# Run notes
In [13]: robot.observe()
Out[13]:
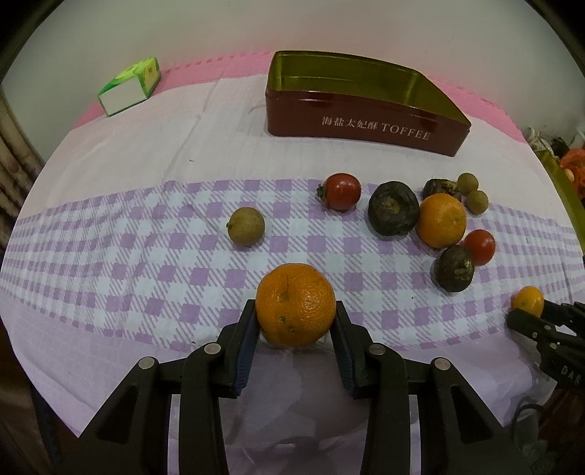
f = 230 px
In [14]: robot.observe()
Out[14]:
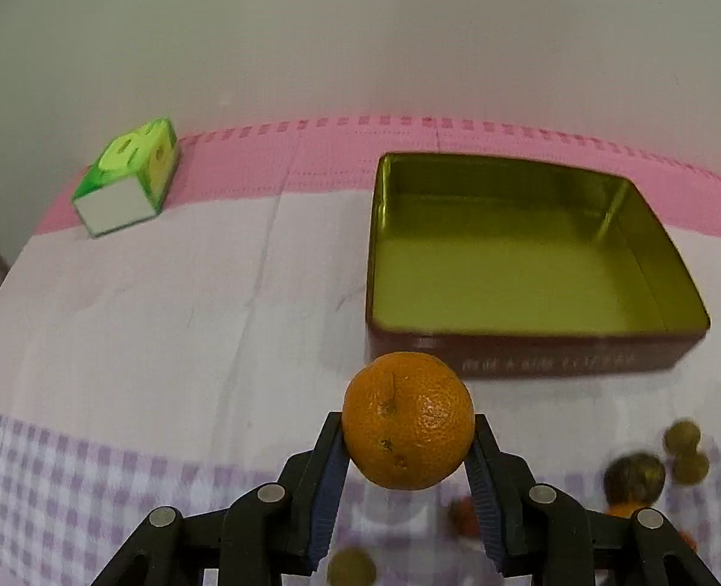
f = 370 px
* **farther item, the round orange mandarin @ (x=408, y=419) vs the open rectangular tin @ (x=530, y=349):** The open rectangular tin.
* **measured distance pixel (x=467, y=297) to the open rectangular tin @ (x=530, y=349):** 7.7 centimeters.
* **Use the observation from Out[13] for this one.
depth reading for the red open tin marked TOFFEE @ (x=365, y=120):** 18.6 centimeters.
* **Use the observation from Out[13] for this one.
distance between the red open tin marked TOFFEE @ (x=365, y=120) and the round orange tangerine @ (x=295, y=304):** 18.6 centimeters.
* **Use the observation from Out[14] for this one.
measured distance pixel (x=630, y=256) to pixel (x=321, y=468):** 32.8 centimeters.
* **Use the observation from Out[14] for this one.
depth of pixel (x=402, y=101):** 41.4 centimeters.
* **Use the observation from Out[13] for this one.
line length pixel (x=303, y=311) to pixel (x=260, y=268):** 5.8 centimeters.
